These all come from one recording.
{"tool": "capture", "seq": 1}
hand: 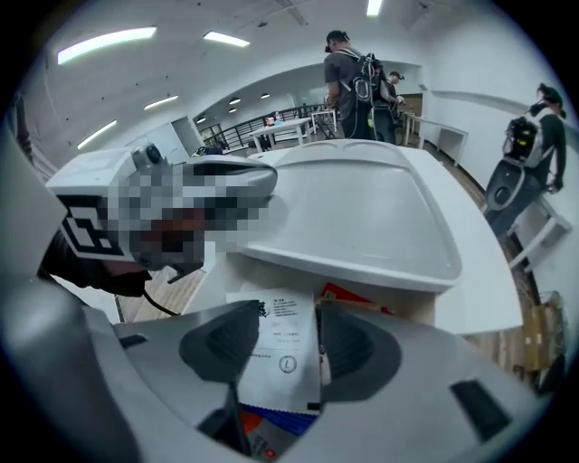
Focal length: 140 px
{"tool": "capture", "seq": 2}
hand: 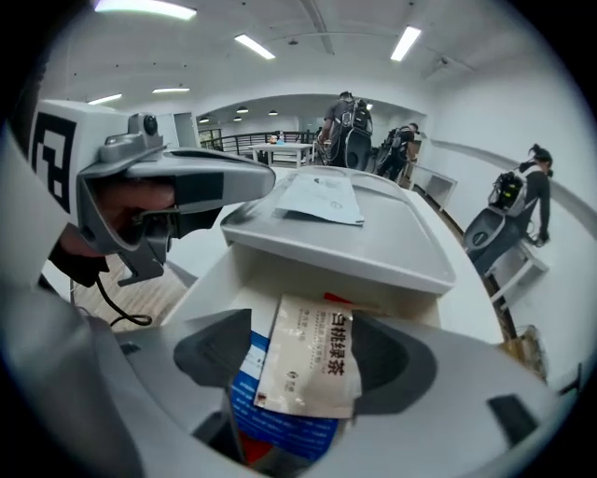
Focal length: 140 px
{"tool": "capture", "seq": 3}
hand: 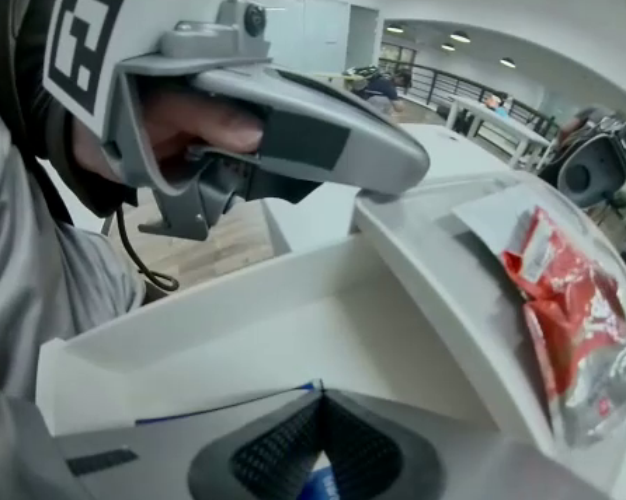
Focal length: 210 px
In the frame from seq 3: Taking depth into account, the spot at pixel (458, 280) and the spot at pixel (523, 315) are 1.4 inches apart.
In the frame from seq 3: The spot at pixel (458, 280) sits 2.9 inches from the camera.
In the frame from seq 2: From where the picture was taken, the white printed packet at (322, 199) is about 5.2 inches away.
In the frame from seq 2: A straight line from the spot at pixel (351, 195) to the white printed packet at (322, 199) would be 1.4 inches long.
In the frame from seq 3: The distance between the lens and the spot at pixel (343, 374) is 4.1 inches.
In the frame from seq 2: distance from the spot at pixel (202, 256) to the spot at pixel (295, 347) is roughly 7.3 inches
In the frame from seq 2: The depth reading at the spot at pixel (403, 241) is 3.9 inches.
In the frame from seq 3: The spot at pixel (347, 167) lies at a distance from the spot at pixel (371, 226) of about 1.4 inches.
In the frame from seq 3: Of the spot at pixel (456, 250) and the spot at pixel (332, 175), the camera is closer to the spot at pixel (456, 250).
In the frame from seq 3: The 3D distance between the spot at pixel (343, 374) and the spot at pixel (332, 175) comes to 4.2 inches.
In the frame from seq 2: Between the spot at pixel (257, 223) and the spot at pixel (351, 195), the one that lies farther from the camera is the spot at pixel (351, 195).
